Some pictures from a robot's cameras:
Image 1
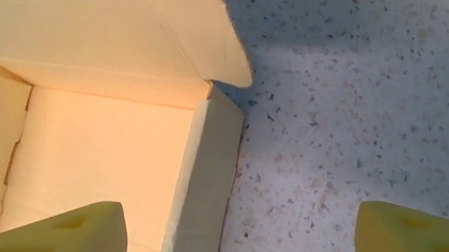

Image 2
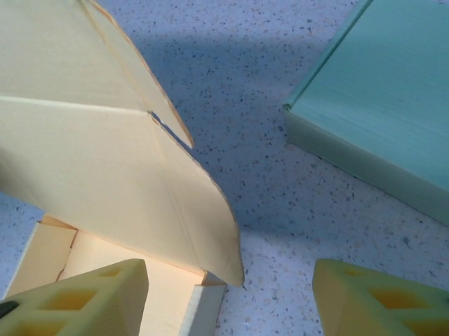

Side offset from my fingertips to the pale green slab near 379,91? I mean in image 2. Probably 8.6cm right.
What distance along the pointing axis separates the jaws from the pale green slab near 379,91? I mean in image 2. The pale green slab near 379,91: 9.3cm.
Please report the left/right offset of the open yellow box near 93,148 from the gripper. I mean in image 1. Something like 7.9cm left.
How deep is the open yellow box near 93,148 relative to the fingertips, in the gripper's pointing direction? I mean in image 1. Approx. 11.9cm.
